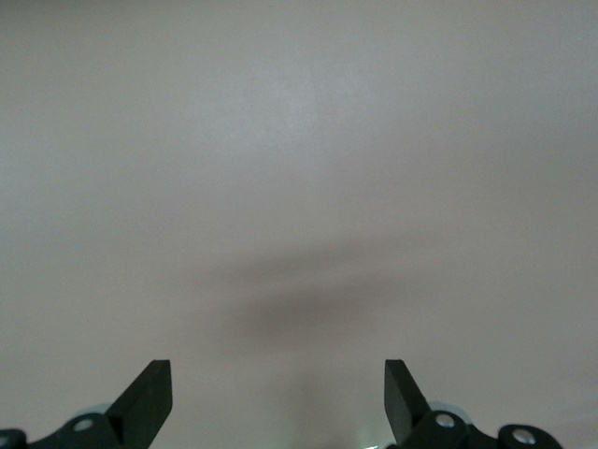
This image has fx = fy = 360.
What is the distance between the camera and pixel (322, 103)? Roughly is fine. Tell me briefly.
Somewhere near 22 in.
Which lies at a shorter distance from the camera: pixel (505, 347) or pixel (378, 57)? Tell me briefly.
Pixel (378, 57).
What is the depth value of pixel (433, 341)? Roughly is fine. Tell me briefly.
It's about 25 in away.
